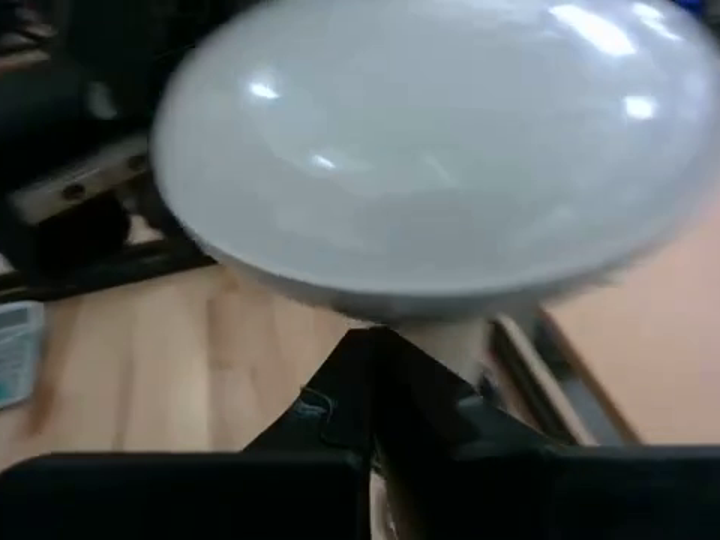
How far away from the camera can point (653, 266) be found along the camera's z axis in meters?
0.66

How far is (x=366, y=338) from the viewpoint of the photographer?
0.10 metres

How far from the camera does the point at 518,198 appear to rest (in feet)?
0.28

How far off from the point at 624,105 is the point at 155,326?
65.6cm

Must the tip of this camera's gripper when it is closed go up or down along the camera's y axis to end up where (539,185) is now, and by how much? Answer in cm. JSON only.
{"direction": "up", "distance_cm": 3.3}

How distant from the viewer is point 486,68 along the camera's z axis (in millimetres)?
96

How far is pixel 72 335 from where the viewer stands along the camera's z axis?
645 mm

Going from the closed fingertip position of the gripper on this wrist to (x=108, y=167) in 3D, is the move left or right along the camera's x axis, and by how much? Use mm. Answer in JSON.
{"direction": "left", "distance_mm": 74}

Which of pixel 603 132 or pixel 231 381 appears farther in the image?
pixel 231 381

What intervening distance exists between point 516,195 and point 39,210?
0.11 m

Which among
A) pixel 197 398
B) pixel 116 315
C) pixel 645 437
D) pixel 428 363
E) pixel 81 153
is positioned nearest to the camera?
pixel 428 363

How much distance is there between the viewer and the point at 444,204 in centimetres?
8.4

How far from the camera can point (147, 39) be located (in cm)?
12.4

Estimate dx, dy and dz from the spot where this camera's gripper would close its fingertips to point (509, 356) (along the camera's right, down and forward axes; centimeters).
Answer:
(16.5, 8.0, 45.9)

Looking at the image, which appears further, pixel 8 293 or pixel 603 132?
pixel 8 293

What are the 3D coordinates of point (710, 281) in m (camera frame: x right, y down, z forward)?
(0.437, 0.014, 0.626)

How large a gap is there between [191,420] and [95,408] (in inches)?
4.86

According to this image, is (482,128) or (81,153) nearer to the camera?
(482,128)

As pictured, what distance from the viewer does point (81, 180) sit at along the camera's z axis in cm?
12.6

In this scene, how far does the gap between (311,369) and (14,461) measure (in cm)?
33.9

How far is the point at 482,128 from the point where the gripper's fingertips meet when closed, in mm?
51

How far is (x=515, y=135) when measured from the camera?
0.291 feet

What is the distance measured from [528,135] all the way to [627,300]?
611mm

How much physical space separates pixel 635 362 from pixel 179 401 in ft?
1.69

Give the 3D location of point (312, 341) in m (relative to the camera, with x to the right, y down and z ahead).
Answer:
(-0.060, 0.089, 0.613)

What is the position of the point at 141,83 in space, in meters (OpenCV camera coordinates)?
(-0.056, -0.048, 0.122)

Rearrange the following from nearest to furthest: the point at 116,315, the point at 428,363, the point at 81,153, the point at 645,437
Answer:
the point at 428,363 < the point at 81,153 < the point at 645,437 < the point at 116,315
